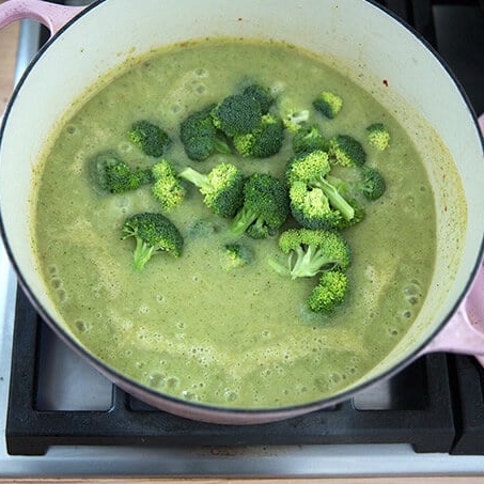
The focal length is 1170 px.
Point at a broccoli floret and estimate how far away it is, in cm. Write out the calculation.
Position in the image: (312, 252)
Edges: (268, 260), (350, 249)
Span in pixels = sqrt((350 - 268)^2 + (260 - 249)^2) = 83 px
True span: about 5.0 cm
Depth = focal length * true span / span in pixels = 1170 * 5.0 / 83 = 70.5 cm
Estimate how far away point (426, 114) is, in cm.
73.4
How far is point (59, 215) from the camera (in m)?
0.72
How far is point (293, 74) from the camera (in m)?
0.78
